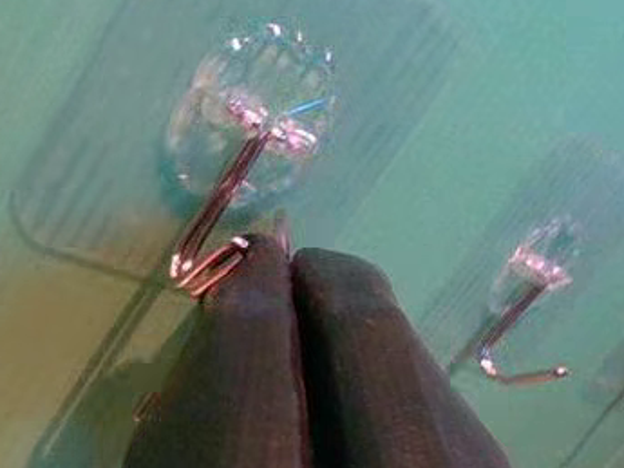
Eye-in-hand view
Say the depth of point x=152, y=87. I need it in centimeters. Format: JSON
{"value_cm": 8.6}
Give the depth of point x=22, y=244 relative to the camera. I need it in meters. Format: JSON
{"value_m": 0.087}
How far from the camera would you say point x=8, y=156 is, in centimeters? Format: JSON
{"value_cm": 7.9}
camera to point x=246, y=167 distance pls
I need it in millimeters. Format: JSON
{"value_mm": 100}
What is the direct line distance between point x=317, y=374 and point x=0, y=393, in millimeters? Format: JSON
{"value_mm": 50}
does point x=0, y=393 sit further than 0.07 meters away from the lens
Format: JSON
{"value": true}
